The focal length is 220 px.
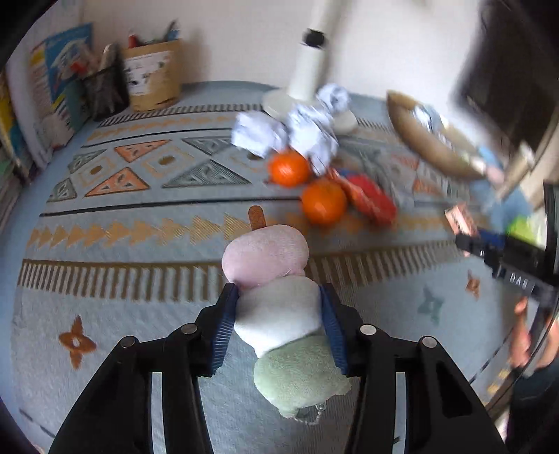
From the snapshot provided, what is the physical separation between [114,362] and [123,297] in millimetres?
90

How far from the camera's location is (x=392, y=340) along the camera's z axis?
6.7 centimetres

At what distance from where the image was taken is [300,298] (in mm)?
112

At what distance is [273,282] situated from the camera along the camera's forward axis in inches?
4.71

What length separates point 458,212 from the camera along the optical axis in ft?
0.54

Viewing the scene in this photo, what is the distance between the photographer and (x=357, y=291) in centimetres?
15.5

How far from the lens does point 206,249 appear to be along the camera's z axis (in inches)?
6.11

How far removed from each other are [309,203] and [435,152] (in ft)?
0.82

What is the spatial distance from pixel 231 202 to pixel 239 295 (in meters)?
0.09

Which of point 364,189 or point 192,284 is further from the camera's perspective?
point 364,189

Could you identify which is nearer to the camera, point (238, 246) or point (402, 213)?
point (238, 246)

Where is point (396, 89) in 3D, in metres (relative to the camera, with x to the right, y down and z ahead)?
(0.278, -0.335, 0.361)

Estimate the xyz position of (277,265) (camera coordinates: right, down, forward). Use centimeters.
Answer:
(0.0, 1.9, 12.6)

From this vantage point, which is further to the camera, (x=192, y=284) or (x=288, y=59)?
(x=288, y=59)

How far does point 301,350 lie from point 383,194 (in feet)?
0.55

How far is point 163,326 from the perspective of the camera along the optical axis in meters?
0.12

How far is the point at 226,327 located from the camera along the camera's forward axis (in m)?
0.09

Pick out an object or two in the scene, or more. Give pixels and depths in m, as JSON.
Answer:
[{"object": "rug", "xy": [122, 244], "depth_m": 0.143}]
